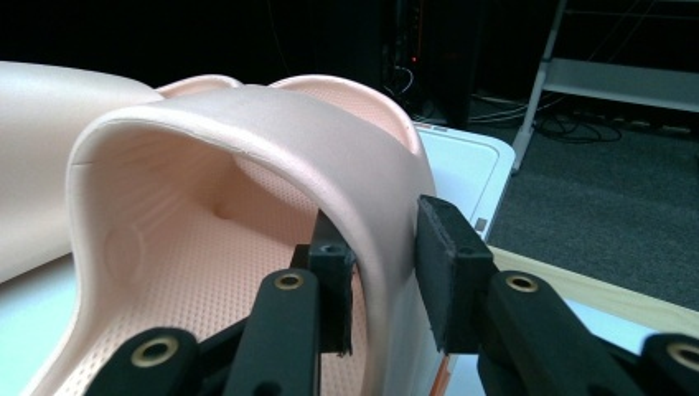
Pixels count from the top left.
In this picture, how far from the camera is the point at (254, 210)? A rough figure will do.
7 in.
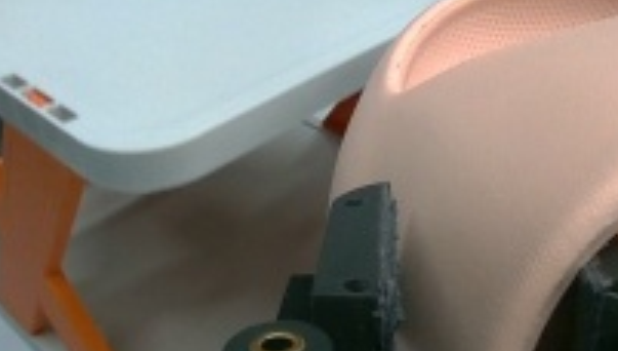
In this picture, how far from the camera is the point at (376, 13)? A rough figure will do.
9 in.
